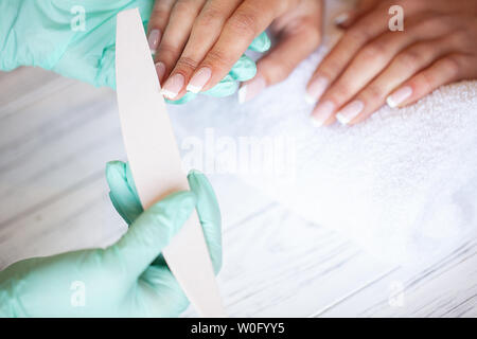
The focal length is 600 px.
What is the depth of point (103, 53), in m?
0.41
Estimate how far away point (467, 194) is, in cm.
38.4
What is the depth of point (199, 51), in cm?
37.4
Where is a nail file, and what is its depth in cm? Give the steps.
Pixel: (160, 161)
Edges: (118, 15), (205, 316)
Apparent size = sqrt((205 - 118)**2 + (316 - 15)**2) = 313 px
Real size ~ 16.8 cm
Distance = focal length * real size / apparent size = 600 * 16.8 / 313 = 32.2 cm
